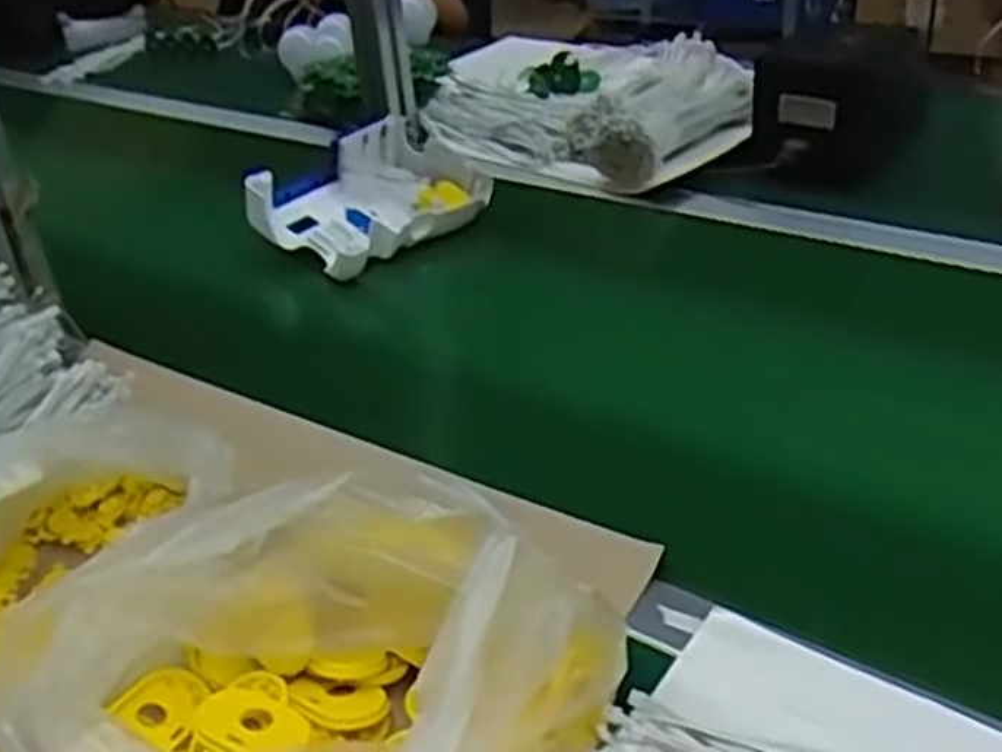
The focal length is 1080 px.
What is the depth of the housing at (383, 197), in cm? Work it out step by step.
Edges: (268, 241), (465, 159)
Actual span ≈ 18.7 cm
Span in the image = sqrt((465 - 268)^2 + (241 - 159)^2) = 213 px
Depth = focal length * actual span / span in the image = 1080 * 18.7 / 213 = 94.8 cm
